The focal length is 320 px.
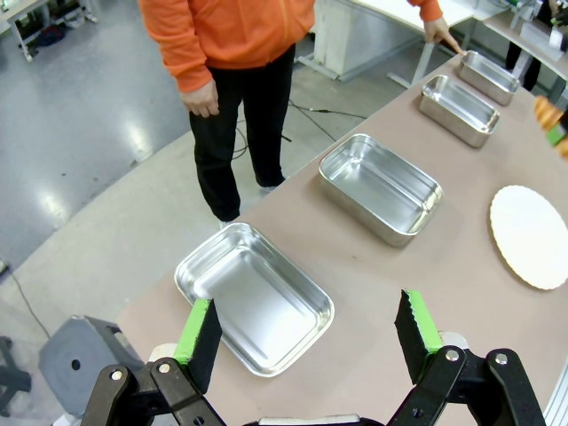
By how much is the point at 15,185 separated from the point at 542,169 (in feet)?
8.621

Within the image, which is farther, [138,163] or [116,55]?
[116,55]

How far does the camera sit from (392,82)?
219.7 cm

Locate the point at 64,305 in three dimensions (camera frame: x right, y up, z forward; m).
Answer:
(-1.066, -0.427, 1.269)

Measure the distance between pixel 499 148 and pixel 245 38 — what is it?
0.626 meters

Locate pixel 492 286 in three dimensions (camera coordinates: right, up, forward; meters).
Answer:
(0.341, -0.112, 0.442)

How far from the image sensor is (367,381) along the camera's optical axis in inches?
14.75

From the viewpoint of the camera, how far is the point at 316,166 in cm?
55.0

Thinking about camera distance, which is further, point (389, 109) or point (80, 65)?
point (80, 65)

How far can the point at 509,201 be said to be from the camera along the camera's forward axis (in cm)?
52.0

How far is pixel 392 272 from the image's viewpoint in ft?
1.496

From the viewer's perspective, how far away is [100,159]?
1.719m

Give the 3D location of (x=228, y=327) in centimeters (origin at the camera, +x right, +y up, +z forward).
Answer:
(-7.3, -14.5, 40.7)

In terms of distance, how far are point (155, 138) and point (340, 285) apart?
1.713 meters

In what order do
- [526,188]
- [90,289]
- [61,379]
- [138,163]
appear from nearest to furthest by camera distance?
[526,188]
[61,379]
[90,289]
[138,163]

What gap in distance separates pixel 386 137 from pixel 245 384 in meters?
0.507

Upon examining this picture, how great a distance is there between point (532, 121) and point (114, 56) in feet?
10.047

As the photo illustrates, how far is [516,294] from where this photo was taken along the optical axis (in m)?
0.433

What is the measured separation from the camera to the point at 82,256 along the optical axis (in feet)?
4.586

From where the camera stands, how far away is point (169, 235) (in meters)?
1.475

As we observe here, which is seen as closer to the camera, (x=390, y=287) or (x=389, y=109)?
(x=390, y=287)

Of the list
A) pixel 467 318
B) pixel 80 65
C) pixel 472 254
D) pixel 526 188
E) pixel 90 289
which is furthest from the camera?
pixel 80 65

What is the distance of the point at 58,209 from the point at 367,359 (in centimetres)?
182.2
